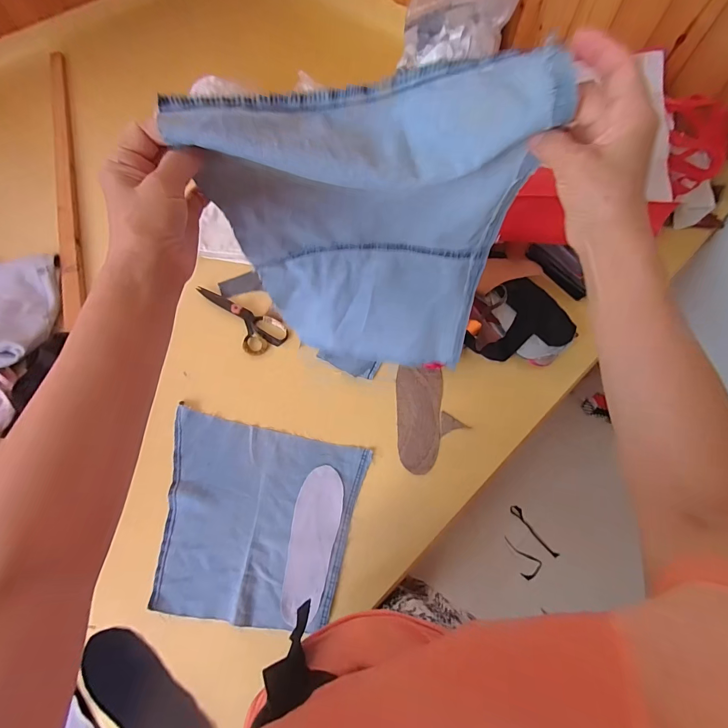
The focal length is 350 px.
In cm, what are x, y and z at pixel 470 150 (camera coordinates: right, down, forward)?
(8.3, -16.6, 27.5)

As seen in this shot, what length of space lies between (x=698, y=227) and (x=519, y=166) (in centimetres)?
70.1

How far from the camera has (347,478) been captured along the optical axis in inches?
23.94

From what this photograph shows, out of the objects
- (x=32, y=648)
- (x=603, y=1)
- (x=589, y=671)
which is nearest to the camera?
(x=32, y=648)

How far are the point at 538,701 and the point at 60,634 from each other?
290 mm

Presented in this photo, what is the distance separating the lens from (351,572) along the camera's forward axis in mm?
554

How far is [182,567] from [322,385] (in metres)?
0.37

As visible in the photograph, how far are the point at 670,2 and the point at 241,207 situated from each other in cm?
87.9

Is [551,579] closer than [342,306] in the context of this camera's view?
No

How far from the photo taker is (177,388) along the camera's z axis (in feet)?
2.20

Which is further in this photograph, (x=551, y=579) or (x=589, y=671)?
(x=551, y=579)

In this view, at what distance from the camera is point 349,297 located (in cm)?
53.2

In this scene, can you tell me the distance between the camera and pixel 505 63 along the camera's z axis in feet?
0.83

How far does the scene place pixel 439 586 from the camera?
1046 millimetres

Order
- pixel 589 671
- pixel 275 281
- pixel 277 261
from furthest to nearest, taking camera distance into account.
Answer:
pixel 275 281 > pixel 277 261 > pixel 589 671

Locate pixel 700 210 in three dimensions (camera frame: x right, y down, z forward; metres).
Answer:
(0.669, -0.306, 0.703)

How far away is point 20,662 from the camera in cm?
17.5

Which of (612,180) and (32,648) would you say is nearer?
(32,648)

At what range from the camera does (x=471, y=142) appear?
272 millimetres

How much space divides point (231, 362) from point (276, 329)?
0.358ft

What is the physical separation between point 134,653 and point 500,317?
0.84 metres

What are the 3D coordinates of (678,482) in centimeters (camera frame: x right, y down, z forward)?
(21.7, 8.2, 24.3)

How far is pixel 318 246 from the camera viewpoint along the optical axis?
1.436 feet
